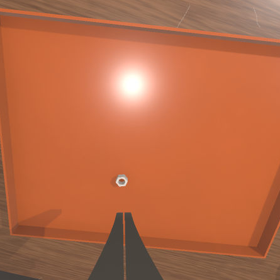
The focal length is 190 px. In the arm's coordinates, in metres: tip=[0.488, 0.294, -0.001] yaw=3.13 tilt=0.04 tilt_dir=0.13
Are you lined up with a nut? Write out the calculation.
Nut: at (120, 182)
Spot straight below the gripper: (125, 172)
Offset right in the picture ≈ -0.004 m
Offset up in the picture ≈ -0.010 m
Picture right, in the arm's axes = (cos(yaw), sin(yaw)) = (cos(3.13), sin(3.13)) = (-1.000, 0.012)
Picture up, in the arm's axes = (-sin(yaw), cos(yaw)) = (-0.012, -1.000)
Move = offset right × picture right + offset up × picture up = -0.004 × (-1.000, 0.012) + (-0.010) × (-0.012, -1.000) = (0.004, 0.010) m
Target = tip + move = (0.488, 0.294) + (0.004, 0.010) = (0.492, 0.304) m
Distance to move = √(0.004² + 0.010²) = 0.011 m
Lined up (within 0.02 m)? 0.011 < 0.02, so yes
